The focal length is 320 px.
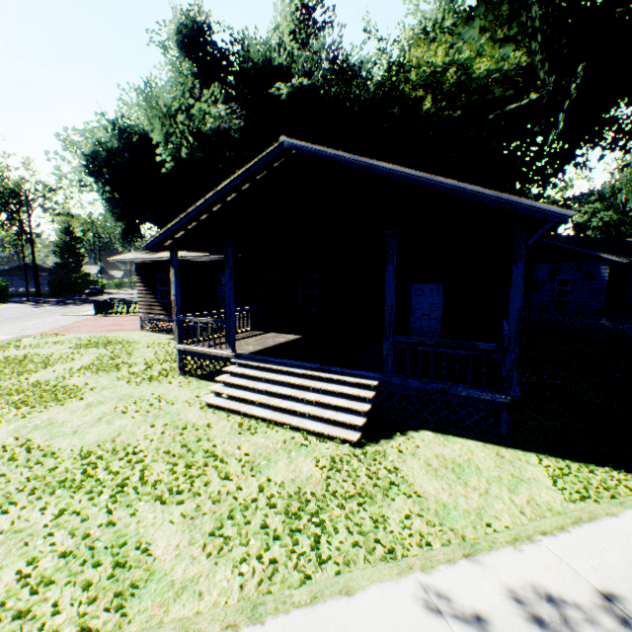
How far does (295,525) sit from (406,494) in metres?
1.79

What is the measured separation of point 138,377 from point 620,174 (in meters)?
69.7

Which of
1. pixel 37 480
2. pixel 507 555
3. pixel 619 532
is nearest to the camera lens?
pixel 507 555

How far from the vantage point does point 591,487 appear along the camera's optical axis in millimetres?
5207

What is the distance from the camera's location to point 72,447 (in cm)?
636

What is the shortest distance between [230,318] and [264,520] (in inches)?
251

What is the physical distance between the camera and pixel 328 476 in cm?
540

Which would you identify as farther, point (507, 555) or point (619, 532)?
point (619, 532)

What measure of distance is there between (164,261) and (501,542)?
19351mm

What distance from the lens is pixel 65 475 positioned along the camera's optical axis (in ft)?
18.0

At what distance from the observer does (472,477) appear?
5453 millimetres

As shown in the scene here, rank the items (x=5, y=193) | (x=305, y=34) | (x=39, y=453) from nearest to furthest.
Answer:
1. (x=39, y=453)
2. (x=305, y=34)
3. (x=5, y=193)

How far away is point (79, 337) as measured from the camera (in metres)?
17.5

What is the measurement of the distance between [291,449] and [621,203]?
68.2m

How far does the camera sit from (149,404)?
8.48 meters

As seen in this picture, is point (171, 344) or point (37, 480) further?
point (171, 344)

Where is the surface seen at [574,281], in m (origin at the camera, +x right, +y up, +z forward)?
(17.33, 2.29, 21.20)

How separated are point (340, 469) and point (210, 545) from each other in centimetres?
238

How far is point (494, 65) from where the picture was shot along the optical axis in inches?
644

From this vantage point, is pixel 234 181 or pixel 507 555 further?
pixel 234 181

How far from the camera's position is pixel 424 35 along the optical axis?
23656 mm

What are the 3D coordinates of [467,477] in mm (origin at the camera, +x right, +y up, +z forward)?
(2616, -2786, 5453)

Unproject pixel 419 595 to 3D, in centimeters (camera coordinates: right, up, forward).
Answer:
(108, -294, 332)
